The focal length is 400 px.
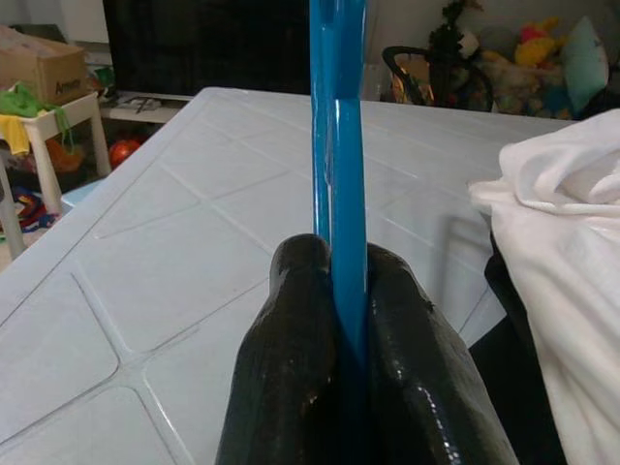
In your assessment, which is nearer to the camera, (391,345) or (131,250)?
(391,345)

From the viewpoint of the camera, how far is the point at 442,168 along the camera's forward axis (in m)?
0.47

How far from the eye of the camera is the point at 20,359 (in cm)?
18.0

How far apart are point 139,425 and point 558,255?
0.691 ft

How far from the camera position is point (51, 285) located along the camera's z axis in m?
0.23

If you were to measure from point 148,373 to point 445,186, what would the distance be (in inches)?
13.22

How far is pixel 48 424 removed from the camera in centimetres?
15.6

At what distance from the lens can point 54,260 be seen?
24.6 centimetres

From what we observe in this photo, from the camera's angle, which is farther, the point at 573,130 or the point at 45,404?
the point at 573,130

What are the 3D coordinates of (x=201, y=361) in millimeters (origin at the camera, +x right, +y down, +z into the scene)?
(-55, 63, 190)

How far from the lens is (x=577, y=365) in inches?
6.51

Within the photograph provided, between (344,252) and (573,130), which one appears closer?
(344,252)

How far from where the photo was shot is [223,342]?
20.3cm

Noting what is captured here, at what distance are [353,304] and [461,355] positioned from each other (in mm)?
19

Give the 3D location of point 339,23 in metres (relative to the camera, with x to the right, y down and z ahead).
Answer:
(0.005, -0.039, 0.075)

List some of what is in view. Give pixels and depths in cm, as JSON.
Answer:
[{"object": "blue bar", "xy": [336, 146], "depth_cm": 7.9}]

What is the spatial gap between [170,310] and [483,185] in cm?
22.6

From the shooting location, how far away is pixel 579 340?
16.9cm
